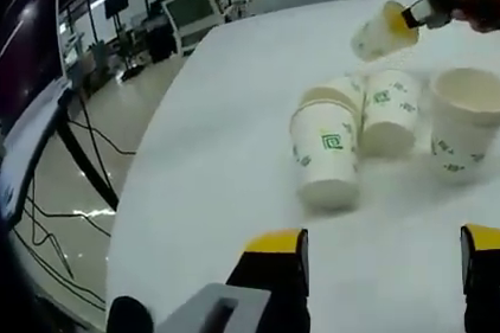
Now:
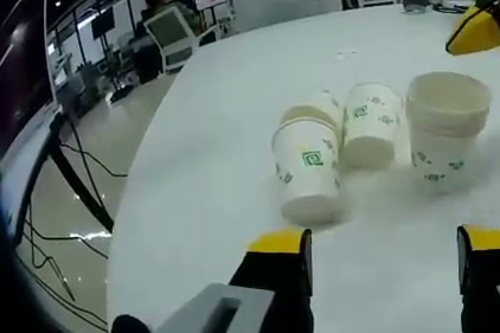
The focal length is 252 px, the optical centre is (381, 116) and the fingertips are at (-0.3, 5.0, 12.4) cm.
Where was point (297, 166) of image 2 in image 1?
[315, 149]
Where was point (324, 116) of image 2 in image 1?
[344, 99]
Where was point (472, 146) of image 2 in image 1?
[492, 139]
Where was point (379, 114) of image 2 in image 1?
[401, 101]
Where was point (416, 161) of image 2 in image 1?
[436, 150]
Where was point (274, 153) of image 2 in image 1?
[291, 135]
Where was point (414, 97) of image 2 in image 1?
[435, 88]
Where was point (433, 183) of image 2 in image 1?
[452, 173]
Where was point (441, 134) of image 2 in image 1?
[463, 125]
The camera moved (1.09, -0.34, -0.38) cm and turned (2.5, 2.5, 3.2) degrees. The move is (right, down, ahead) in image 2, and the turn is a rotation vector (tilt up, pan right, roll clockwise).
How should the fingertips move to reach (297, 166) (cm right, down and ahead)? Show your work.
Match in image 1: (315, 149)
Lens distortion: small
Corrected for the turn = (315, 149) rotated by (-2.5, -2.5, -3.2) degrees = (305, 165)
Parallax in x = 305 - 297 = 8 px, too small to triangulate
Depth by eye ≈ 20.6 cm
Right of the camera ≈ -7.3 cm
Down from the camera ≈ 4.4 cm
Offset = (right, down, depth) - fingertips = (-7.3, 4.4, 20.6) - (-0.3, 5.0, 12.4) = (-7.0, -0.6, 8.2) cm
If I closed now, would that point be between the fingertips? no
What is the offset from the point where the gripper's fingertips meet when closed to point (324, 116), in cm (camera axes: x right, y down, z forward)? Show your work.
Match in image 1: (344, 99)
Lens distortion: small
Corrected for the turn = (344, 99) rotated by (-2.5, -2.5, -3.2) degrees = (332, 112)
Parallax in x = 332 - 324 = 8 px, too small to triangulate
Depth by eye ≈ 26.2 cm
Right of the camera ≈ -6.1 cm
Down from the camera ≈ 0.1 cm
Offset = (right, down, depth) - fingertips = (-6.1, 0.1, 26.2) - (-0.3, 5.0, 12.4) = (-5.8, -4.9, 13.8) cm
If I closed now, would that point be between the fingertips? no
